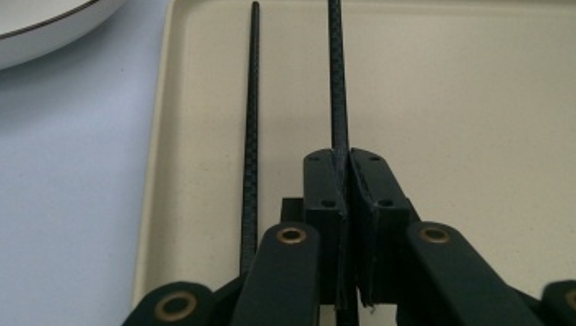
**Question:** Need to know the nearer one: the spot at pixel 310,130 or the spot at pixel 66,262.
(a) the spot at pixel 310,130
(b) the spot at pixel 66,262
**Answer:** b

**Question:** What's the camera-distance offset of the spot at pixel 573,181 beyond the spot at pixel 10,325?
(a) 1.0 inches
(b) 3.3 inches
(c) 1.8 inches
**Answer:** c

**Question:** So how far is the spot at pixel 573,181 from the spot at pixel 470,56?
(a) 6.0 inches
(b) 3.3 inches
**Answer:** b

